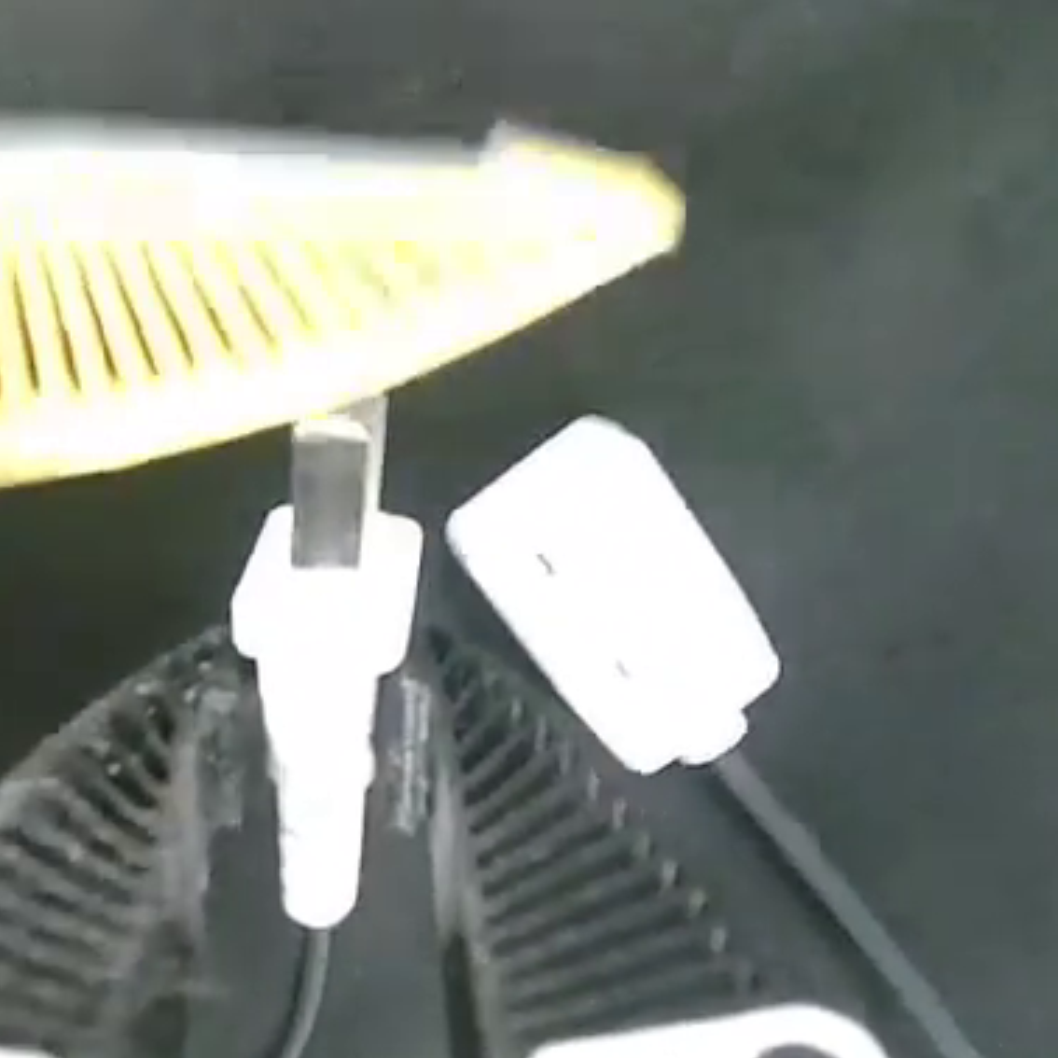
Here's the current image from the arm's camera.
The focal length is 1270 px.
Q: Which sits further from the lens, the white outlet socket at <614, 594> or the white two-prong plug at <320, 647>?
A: The white outlet socket.
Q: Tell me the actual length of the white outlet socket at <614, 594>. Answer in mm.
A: About 55 mm.
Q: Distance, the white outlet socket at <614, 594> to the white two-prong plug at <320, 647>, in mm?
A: About 75 mm.
